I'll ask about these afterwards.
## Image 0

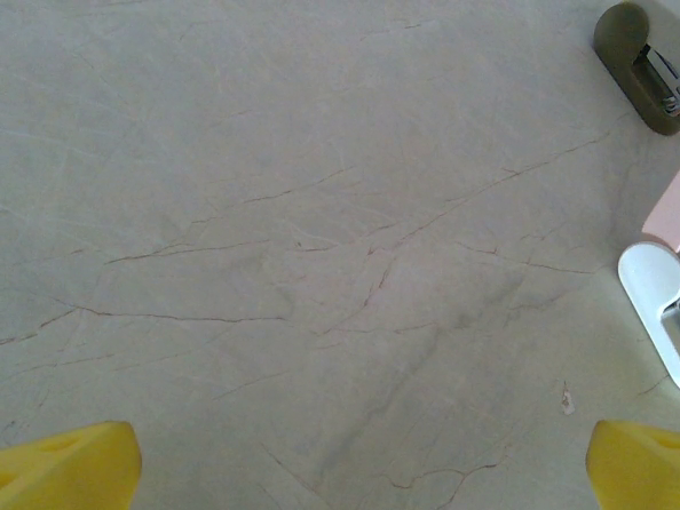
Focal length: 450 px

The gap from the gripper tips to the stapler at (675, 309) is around 5.7 inches.
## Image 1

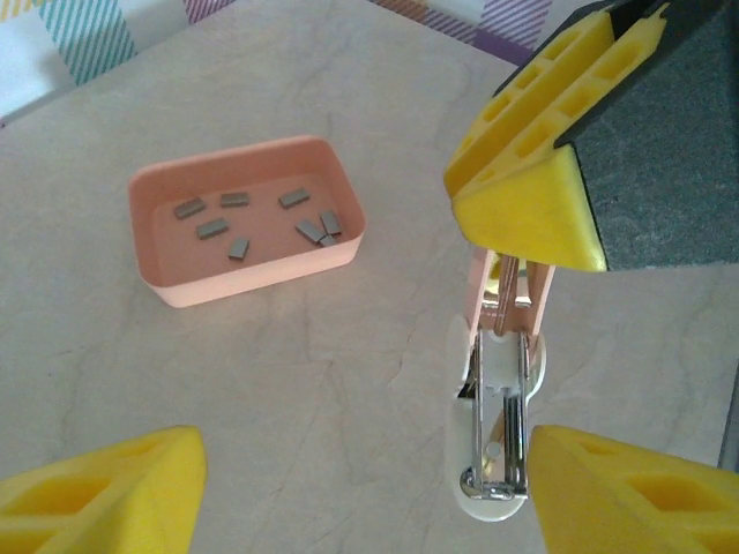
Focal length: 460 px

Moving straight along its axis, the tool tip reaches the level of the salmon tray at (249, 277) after 10.0 inches.
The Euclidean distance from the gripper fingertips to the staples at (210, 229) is 13.8 inches.
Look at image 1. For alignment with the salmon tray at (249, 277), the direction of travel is left.
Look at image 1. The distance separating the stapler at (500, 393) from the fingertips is 2.7 inches.
